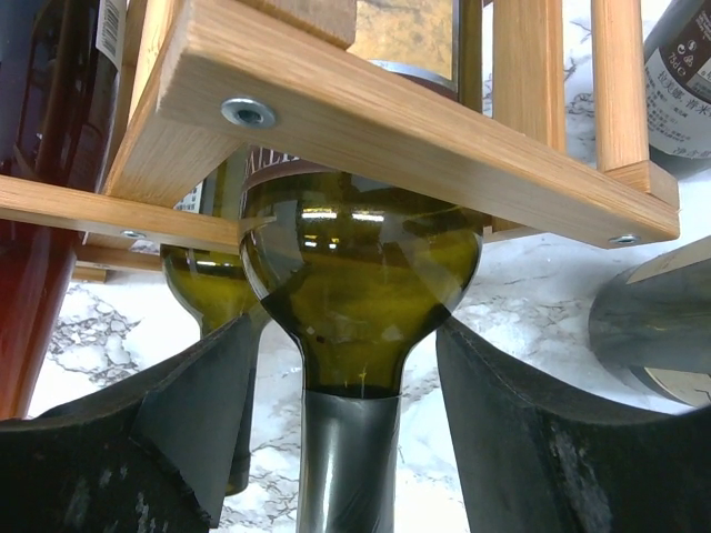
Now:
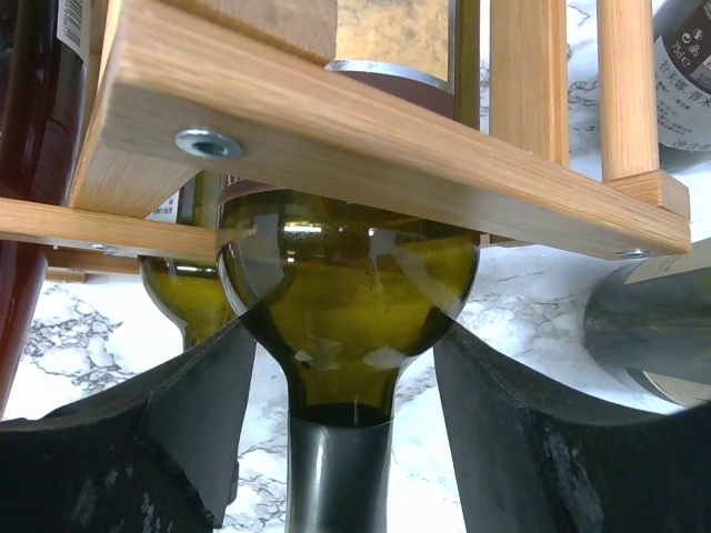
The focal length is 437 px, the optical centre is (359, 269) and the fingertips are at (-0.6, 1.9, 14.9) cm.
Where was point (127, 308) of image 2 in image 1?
[144, 307]
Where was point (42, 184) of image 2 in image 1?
[76, 183]
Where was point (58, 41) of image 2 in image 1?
[96, 51]
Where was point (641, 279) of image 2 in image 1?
[642, 278]
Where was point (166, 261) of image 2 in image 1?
[187, 257]
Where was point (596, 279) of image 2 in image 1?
[600, 283]
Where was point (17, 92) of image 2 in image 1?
[57, 99]
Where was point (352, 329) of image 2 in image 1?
[363, 309]
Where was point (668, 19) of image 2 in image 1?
[664, 31]
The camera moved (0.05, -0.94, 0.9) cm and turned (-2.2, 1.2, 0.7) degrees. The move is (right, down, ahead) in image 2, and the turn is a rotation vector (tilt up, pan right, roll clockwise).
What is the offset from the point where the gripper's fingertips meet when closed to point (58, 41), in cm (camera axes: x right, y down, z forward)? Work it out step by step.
In image 1: (96, 51)
Lens distortion: small
With the camera's turn undone = (96, 51) rotated by (2.2, -1.2, -0.7) degrees = (75, 30)
Disparity in x = 75 - 58 = 17 px
Pixels from centre = 75 - 359 = -284 px
Depth = (focal length * move right - pixels from centre * move ahead) / disparity = (437 * 0.05 - (-284) * 0.9) / 17 = (21.85 - (-255.6)) / 17 = 277.45 / 17 = 16.3 cm
Right of the camera ≈ -11.4 cm
Down from the camera ≈ -8.6 cm
Offset = (right, down, depth) - fingertips = (-11.4, -8.6, 16.3) - (-0.6, 1.9, 14.9) = (-10.8, -10.5, 1.4) cm
If I closed now, would that point be between the fingertips? no
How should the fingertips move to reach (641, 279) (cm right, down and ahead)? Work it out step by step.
In image 1: (642, 278)
Lens distortion: small
With the camera's turn undone = (642, 278) rotated by (2.2, -1.2, -0.7) degrees = (629, 258)
Disparity in y = 258 - 279 = -21 px
Pixels from centre = 258 - 269 = -11 px
Depth = (focal length * move down - pixels from centre * move ahead) / disparity = (437 * (-0.94) - (-11) * 0.9) / (-21) = (-410.78 - (-9.9)) / (-21) = -400.88 / (-21) = 19.1 cm
Right of the camera ≈ 12.5 cm
Down from the camera ≈ 0.4 cm
Offset = (right, down, depth) - fingertips = (12.5, 0.4, 19.1) - (-0.6, 1.9, 14.9) = (13.1, -1.5, 4.2) cm
If I closed now, would that point be between the fingertips? no
